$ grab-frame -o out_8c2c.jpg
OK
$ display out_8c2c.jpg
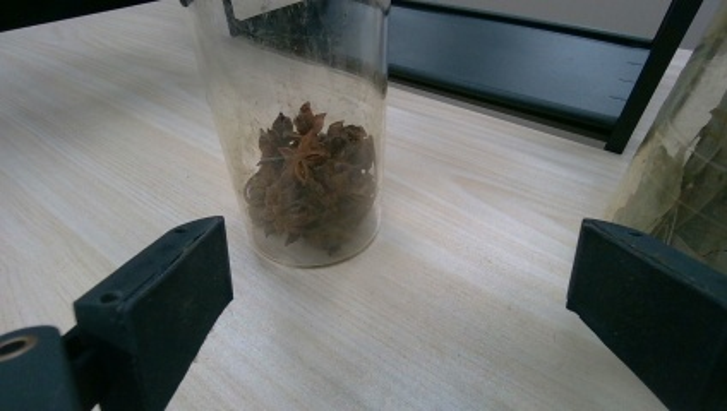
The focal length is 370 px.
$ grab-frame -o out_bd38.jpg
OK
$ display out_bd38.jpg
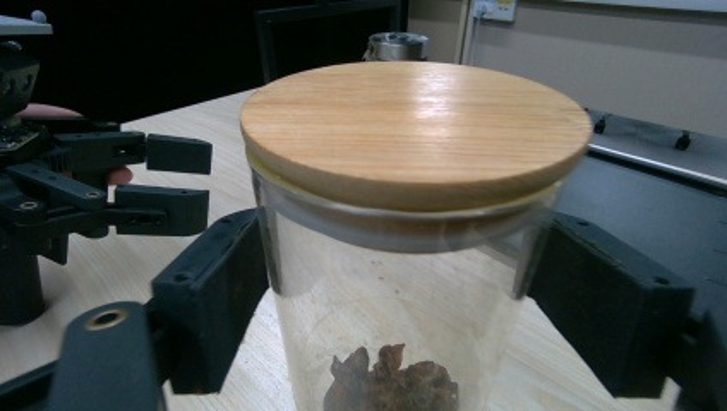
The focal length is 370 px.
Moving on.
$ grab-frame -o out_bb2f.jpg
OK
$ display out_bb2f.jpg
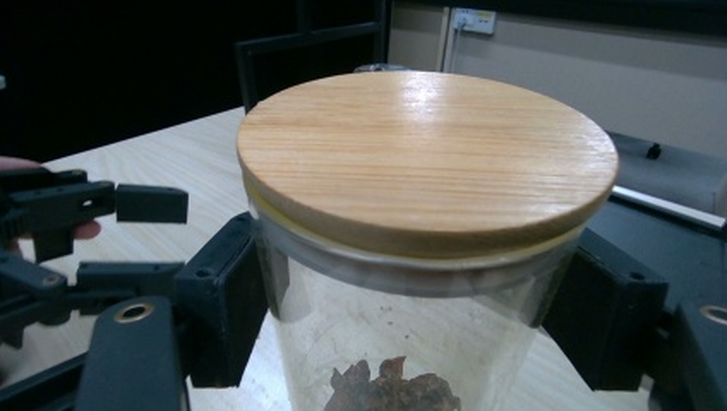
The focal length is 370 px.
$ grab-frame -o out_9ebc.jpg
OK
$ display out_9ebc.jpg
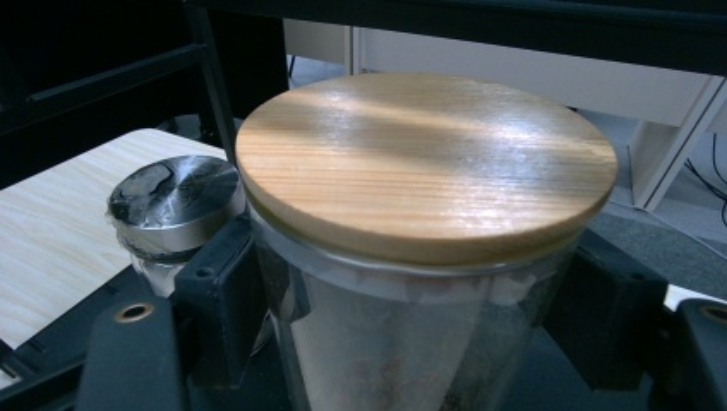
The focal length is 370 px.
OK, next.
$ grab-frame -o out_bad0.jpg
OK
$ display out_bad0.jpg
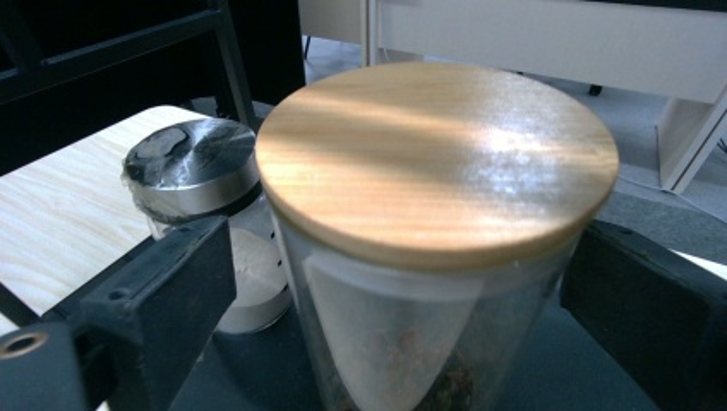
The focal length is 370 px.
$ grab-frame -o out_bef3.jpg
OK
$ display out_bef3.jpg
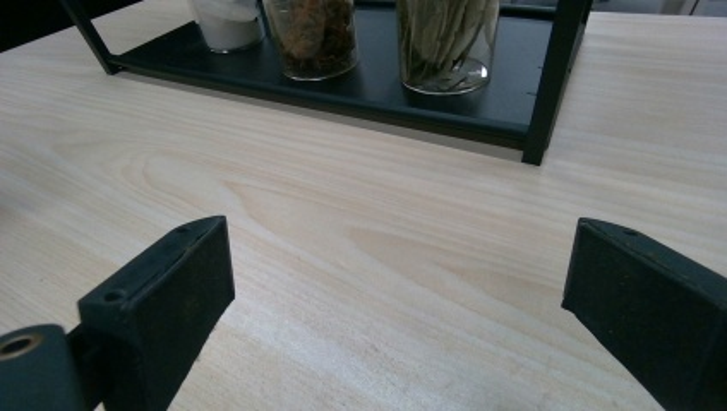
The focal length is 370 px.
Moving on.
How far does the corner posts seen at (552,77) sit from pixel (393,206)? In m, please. 0.096 meters.
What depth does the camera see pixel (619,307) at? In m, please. 0.077 meters.
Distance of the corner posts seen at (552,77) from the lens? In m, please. 0.172 meters.
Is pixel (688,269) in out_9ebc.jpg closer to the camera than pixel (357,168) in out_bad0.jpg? No.
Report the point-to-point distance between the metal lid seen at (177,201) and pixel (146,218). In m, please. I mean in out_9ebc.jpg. 0.013 meters.
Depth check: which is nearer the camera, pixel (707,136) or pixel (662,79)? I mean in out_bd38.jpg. Pixel (662,79).
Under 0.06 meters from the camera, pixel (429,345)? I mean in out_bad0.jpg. No.
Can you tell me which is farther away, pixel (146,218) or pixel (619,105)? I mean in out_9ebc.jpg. Pixel (619,105).
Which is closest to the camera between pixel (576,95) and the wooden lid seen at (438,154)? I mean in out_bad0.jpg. The wooden lid seen at (438,154).
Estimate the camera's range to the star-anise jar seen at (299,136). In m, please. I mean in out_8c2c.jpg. 0.123 meters.
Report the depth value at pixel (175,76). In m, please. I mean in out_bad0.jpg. 1.136 meters.
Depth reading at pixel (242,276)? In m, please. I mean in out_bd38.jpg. 0.079 meters.
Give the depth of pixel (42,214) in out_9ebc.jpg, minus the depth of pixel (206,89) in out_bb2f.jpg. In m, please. -0.726 meters.
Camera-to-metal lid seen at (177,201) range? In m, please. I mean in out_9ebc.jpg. 0.156 meters.
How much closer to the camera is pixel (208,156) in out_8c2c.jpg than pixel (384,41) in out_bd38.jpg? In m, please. 0.099 meters.
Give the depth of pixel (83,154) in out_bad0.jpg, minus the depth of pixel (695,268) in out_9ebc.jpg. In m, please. -0.765 meters.
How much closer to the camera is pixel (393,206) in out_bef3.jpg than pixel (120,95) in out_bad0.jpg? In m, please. 0.817 meters.
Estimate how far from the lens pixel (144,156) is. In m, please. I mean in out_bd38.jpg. 0.244 meters.
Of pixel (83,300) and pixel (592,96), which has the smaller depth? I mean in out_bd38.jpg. Pixel (83,300).
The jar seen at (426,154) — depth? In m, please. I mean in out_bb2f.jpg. 0.055 meters.
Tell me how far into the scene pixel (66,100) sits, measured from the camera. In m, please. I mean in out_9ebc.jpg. 0.196 meters.
